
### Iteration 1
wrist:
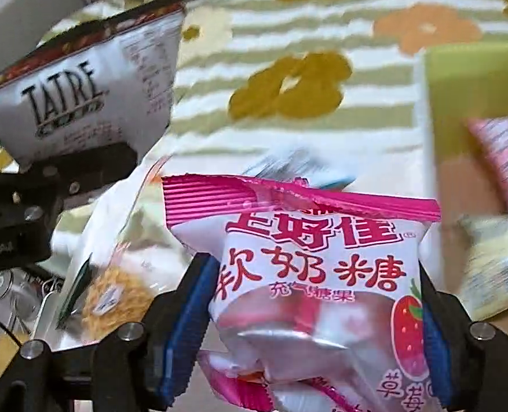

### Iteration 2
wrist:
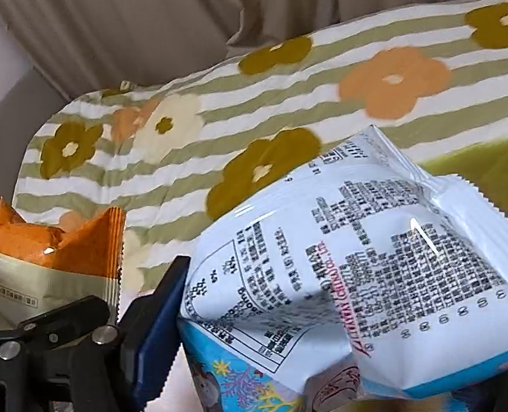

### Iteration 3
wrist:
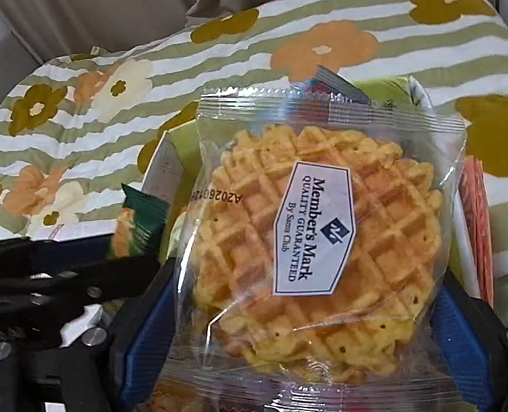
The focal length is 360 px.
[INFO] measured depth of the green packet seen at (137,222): 16.3cm.
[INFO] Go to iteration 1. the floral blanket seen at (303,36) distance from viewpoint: 85.9cm.
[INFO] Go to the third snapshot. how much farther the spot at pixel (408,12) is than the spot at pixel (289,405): 69.6cm.
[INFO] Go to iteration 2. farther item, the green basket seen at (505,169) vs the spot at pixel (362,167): The green basket seen at (505,169).
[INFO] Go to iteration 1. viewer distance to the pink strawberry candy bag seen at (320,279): 8.6cm.
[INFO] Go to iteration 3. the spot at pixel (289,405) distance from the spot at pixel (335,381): 1.6cm.
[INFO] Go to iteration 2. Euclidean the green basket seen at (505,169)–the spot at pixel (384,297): 24.9cm.
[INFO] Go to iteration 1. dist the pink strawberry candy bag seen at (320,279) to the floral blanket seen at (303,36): 90.7cm.
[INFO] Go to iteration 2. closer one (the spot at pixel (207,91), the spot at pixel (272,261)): The spot at pixel (272,261).
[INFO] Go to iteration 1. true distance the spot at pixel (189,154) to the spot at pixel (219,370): 63.6cm.
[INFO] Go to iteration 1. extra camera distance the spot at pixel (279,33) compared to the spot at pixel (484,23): 21.9cm.
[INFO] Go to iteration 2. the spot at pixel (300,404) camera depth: 8.5cm.
